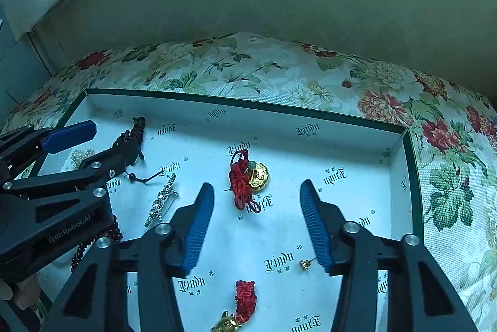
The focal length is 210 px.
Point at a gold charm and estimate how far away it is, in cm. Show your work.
Location: (259, 172)
Opposite edges: (258, 162), (258, 191)
Size in pixels = 191 - 162 = 29 px
Real size ~ 2.1 cm
Distance = focal length * real size / size in pixels = 210 * 2.1 / 29 = 15.2 cm
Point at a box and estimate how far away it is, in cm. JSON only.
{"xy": [360, 162], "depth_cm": 15.7}
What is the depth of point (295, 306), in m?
0.100
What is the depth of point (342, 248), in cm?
6.7
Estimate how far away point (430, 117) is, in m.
0.209
